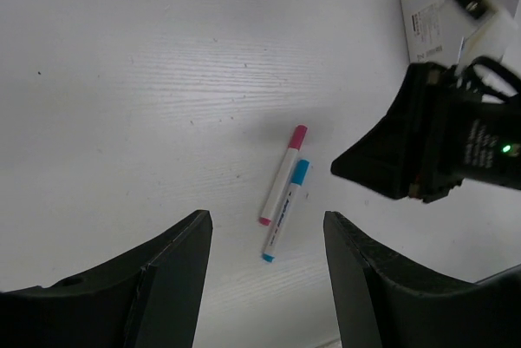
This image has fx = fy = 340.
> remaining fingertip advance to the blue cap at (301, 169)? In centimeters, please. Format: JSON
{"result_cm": 17.9}
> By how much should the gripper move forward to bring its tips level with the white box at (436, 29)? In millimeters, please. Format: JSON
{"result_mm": 338}
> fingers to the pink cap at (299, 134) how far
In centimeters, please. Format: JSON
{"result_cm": 25.8}
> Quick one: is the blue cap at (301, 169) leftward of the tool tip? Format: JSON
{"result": false}
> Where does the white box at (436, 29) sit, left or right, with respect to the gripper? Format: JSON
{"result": "right"}
